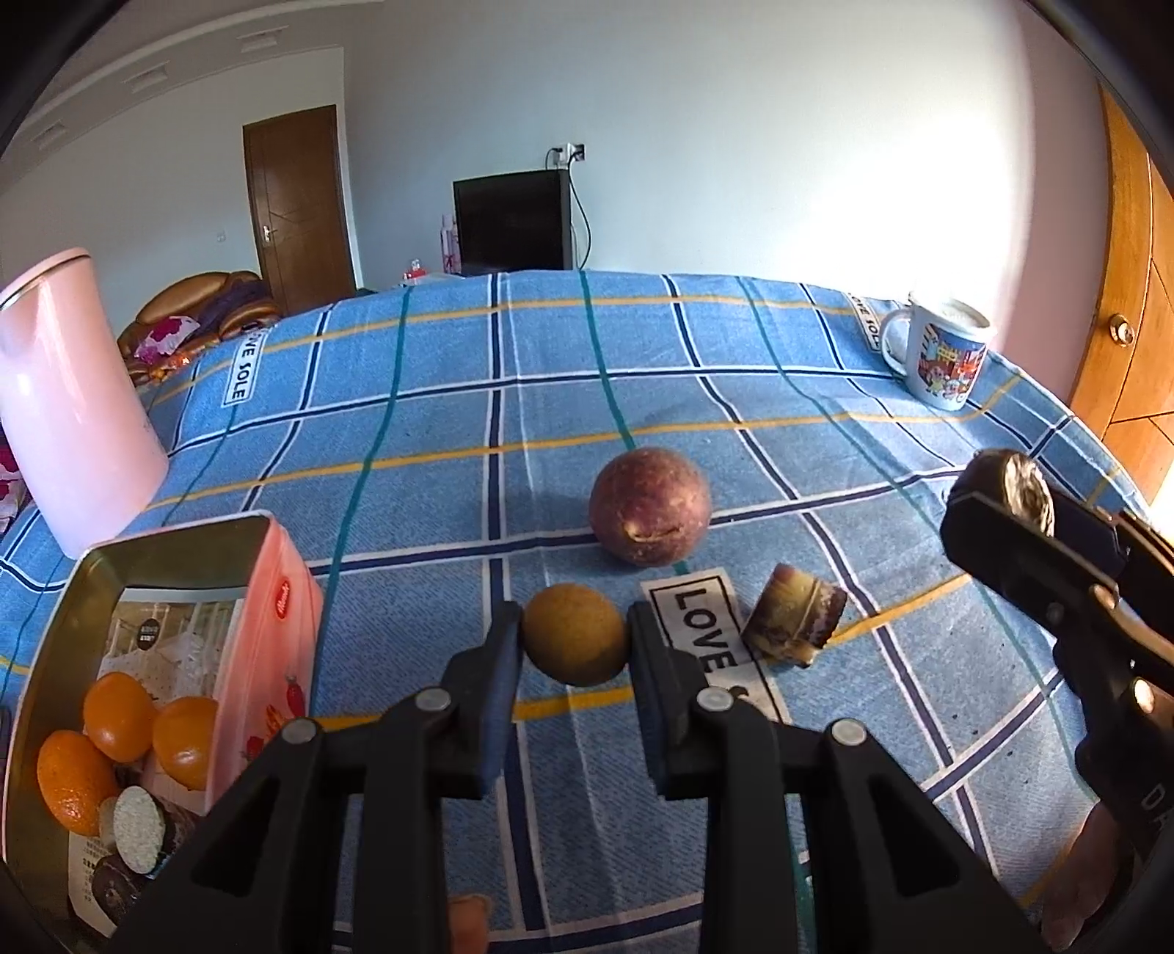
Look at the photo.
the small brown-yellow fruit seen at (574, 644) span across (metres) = 0.026
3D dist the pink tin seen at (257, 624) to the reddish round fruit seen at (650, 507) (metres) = 0.144
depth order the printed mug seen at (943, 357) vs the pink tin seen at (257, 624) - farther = printed mug
